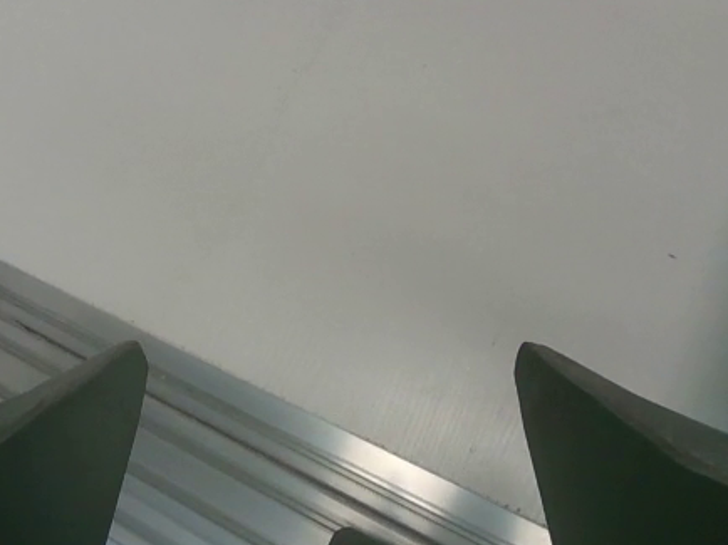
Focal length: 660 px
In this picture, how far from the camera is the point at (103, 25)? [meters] 0.551 m
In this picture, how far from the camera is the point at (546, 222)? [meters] 0.442 m
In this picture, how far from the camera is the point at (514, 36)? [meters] 0.485 m
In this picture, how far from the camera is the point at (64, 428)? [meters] 0.100 m
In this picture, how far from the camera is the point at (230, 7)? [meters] 0.535 m
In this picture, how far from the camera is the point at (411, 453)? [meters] 0.413 m
